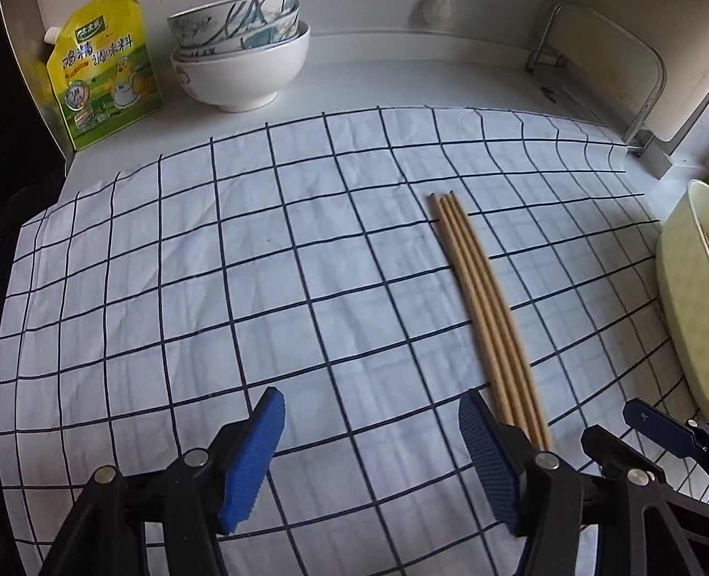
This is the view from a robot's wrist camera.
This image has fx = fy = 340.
Is pixel (391, 50) nearer to the camera than pixel (373, 153), or the other way round?
Answer: pixel (373, 153)
depth from camera for the bench at (428, 84)
Answer: 341 mm
Tell me the distance from the viewpoint to pixel (550, 179).
Answer: 269 mm
What depth does the camera see pixel (97, 409) at?
Answer: 151 mm
Pick the nearer of pixel (365, 290) and pixel (410, 487).
Answer: pixel (410, 487)
What's the distance to pixel (517, 408) from the camera position?
Answer: 163 mm
